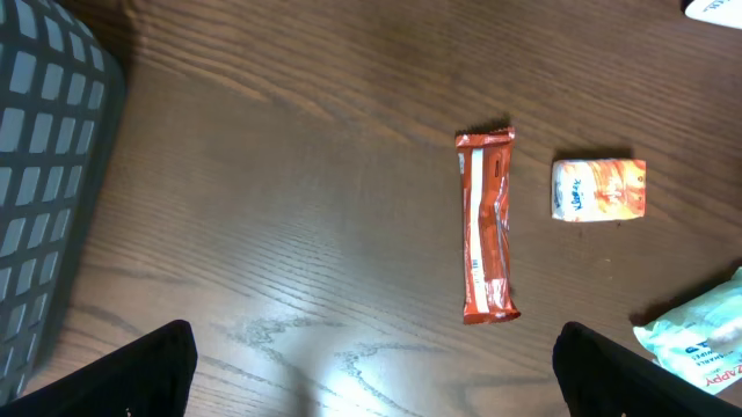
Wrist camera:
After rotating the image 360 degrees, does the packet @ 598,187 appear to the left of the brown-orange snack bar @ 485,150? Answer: no
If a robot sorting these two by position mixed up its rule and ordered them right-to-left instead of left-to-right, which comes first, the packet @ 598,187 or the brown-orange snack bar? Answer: the packet
